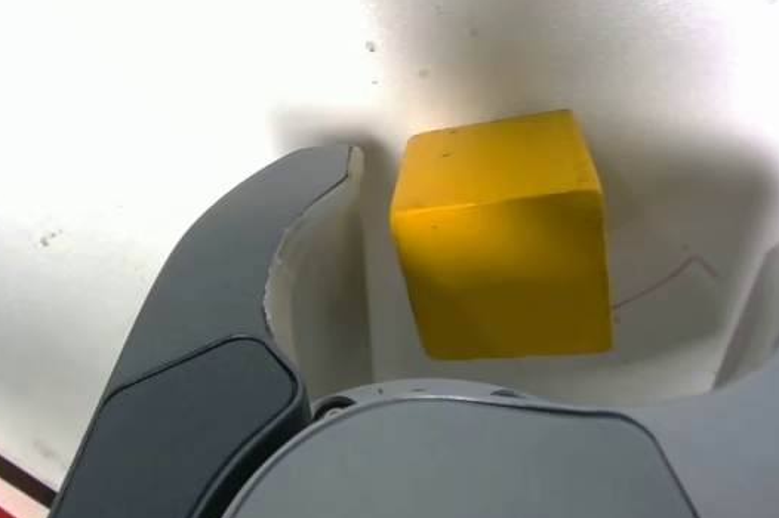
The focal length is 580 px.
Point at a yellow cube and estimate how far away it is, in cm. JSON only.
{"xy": [496, 213], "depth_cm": 11.3}
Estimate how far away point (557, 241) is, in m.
0.113
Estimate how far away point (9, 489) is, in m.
0.276
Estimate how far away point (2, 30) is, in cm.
15.4
